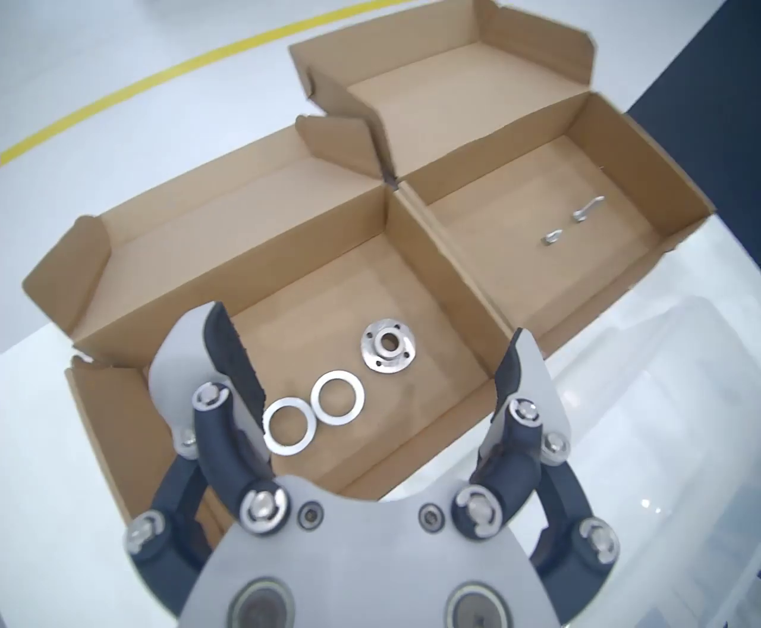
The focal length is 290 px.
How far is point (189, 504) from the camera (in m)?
0.075
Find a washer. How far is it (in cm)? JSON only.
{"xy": [349, 378], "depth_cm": 27.4}
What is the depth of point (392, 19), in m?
0.365
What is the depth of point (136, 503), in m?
0.191
